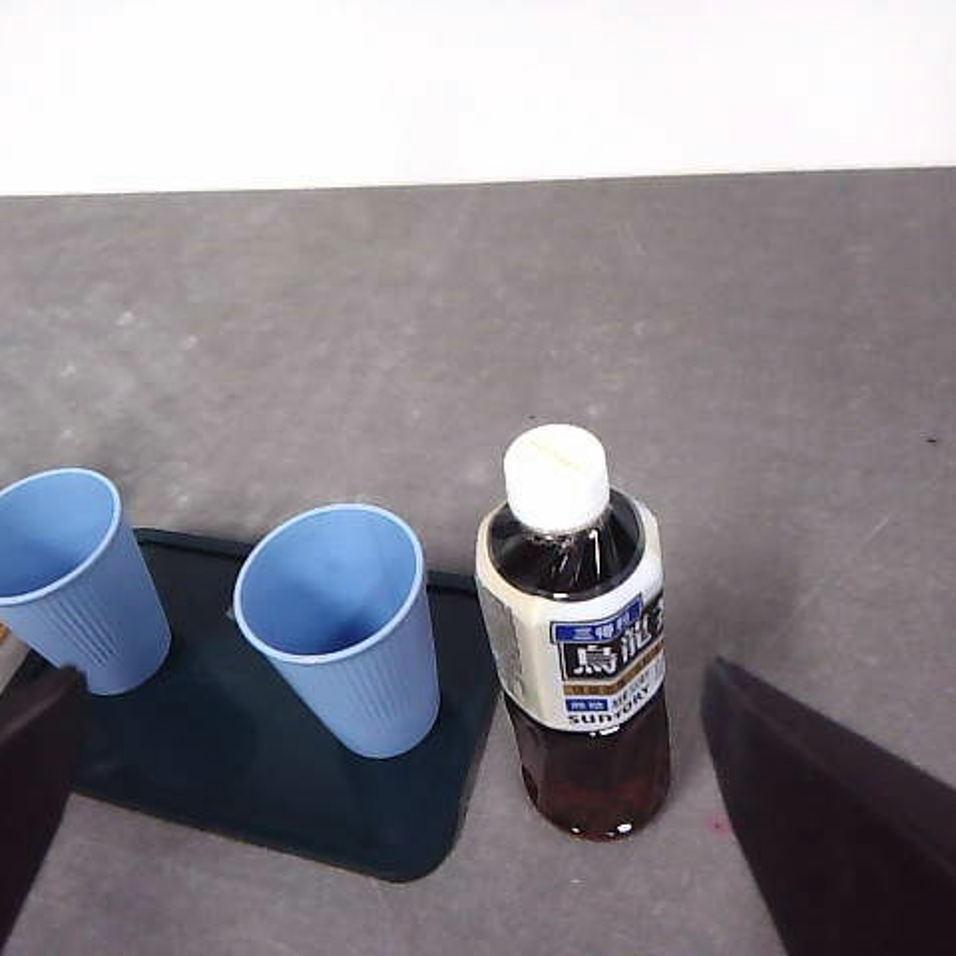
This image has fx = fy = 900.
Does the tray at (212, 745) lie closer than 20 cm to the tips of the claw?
No
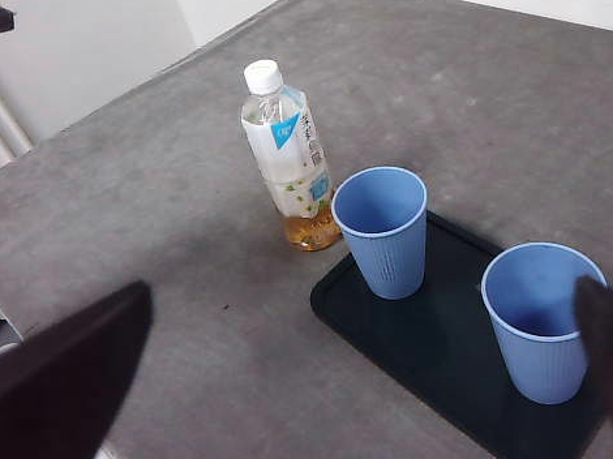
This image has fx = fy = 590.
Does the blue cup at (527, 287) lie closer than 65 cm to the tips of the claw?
Yes
